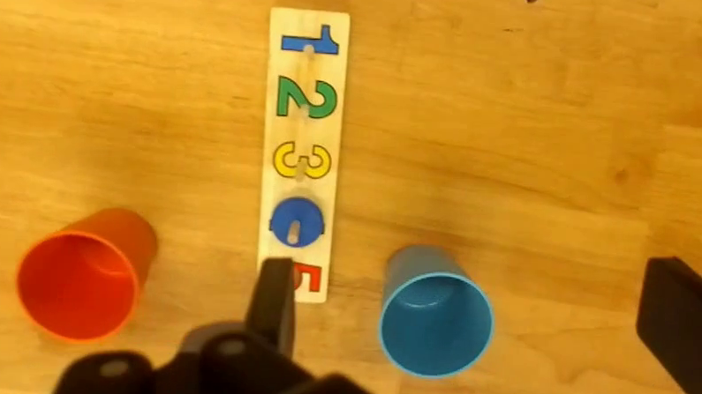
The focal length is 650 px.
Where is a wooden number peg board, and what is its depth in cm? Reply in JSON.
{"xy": [308, 44], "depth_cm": 45.6}
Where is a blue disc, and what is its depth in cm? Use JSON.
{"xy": [297, 209], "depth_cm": 47.9}
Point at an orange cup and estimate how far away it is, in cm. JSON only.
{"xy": [81, 273], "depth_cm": 48.0}
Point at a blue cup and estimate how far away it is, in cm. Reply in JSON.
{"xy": [434, 328], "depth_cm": 49.7}
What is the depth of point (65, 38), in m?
0.456
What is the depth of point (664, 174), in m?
0.492
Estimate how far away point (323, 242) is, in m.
0.494
